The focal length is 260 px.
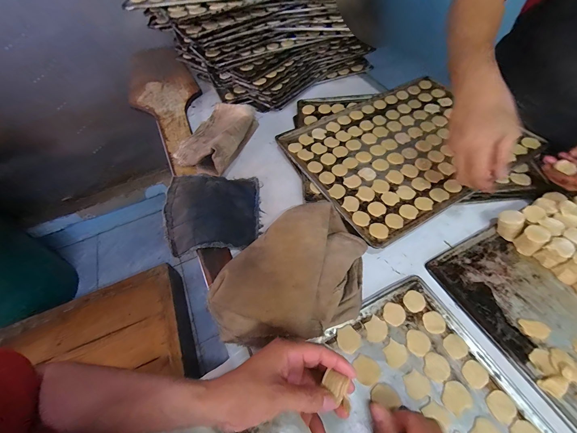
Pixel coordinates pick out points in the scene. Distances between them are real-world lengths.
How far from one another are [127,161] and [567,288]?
57.13 inches

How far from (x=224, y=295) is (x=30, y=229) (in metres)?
1.368

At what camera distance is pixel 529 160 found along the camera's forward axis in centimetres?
50.6

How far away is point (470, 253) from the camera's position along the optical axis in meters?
0.436

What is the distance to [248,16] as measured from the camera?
0.532m

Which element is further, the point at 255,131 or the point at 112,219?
the point at 112,219

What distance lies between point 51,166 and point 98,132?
26.5 cm

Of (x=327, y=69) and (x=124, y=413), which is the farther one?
(x=327, y=69)

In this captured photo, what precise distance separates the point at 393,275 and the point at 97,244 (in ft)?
5.088

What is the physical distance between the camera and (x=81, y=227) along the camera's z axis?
51.05 inches

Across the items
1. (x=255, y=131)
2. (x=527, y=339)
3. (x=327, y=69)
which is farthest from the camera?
(x=327, y=69)

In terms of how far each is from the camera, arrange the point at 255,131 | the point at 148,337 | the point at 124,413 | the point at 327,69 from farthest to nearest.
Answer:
the point at 148,337 > the point at 327,69 > the point at 255,131 > the point at 124,413

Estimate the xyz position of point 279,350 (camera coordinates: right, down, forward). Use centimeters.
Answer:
(-1.0, 15.0, 29.3)

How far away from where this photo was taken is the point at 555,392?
1.052 ft

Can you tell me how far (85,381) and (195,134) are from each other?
0.490 metres

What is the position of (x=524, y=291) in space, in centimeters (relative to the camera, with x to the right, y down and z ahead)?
(36.0, 11.4, 39.8)

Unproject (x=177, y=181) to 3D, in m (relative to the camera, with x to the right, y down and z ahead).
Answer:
(-0.224, -0.071, 0.527)

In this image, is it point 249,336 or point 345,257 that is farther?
point 345,257

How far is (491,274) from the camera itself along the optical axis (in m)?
0.414

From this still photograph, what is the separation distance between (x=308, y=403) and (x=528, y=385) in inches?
11.34

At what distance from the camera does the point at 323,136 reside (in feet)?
1.924

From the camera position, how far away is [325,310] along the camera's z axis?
0.366 m

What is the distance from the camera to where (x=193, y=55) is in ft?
2.357
